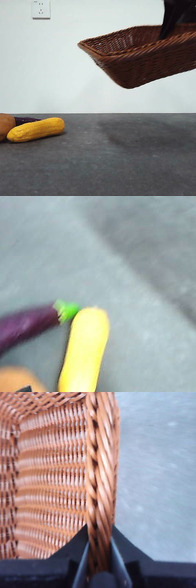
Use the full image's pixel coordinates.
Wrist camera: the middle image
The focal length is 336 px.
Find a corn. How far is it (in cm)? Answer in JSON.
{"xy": [82, 364], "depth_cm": 35.1}
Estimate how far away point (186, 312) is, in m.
0.46
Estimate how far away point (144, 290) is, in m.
0.47
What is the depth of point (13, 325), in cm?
36.3
